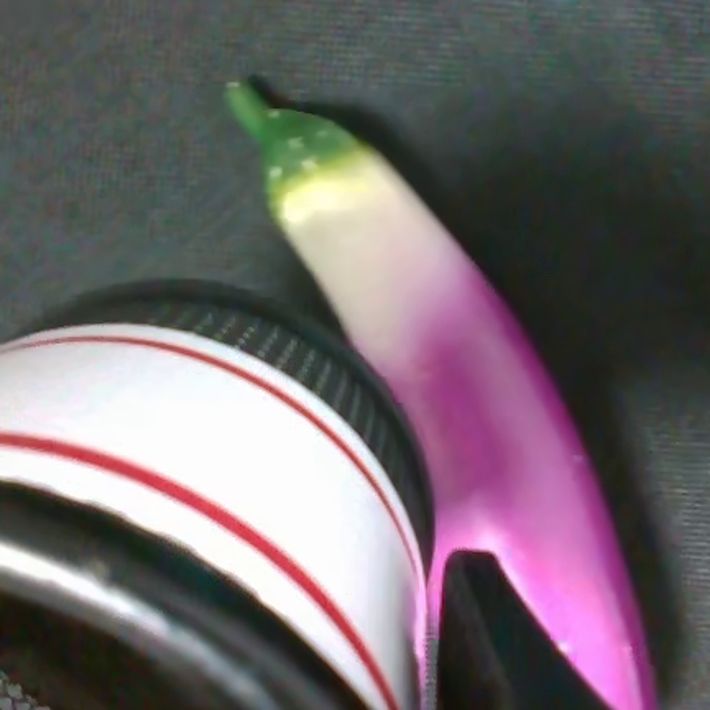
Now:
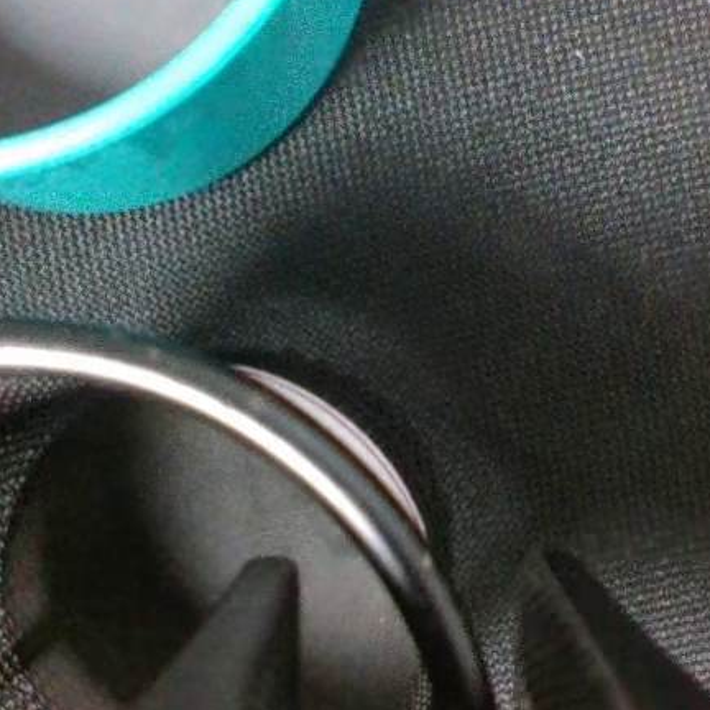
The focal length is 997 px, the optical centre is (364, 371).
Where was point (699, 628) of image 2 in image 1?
out of view
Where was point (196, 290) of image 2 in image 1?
out of view
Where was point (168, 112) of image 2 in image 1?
out of view
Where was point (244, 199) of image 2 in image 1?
out of view
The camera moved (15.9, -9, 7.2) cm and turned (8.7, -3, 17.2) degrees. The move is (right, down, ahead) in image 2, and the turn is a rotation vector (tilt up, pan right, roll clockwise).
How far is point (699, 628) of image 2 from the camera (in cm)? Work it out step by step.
In image 1: out of view, so can't triangulate
Estimated depth ≈ 17.6 cm
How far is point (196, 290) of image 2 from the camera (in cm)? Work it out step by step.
In image 1: out of view, so can't triangulate
Estimated depth ≈ 17.9 cm
